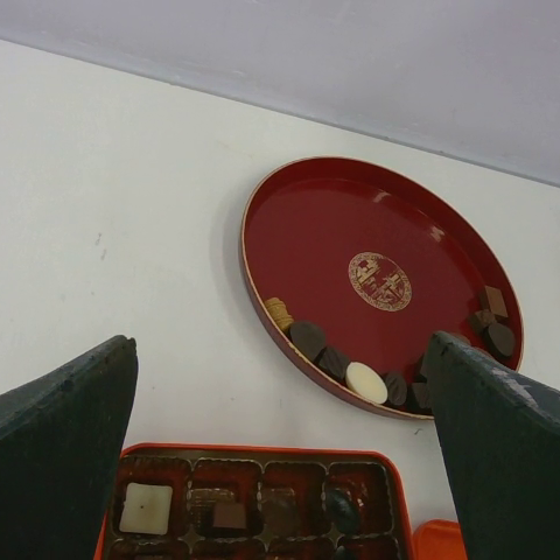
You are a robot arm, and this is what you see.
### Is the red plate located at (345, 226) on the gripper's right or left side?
right

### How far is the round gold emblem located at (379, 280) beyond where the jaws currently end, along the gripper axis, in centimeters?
23.8 cm

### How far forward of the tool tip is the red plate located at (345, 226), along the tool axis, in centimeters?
30.0 cm

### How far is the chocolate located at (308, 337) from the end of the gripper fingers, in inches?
10.3 in

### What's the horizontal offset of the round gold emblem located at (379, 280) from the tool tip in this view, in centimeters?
right 9.6 cm

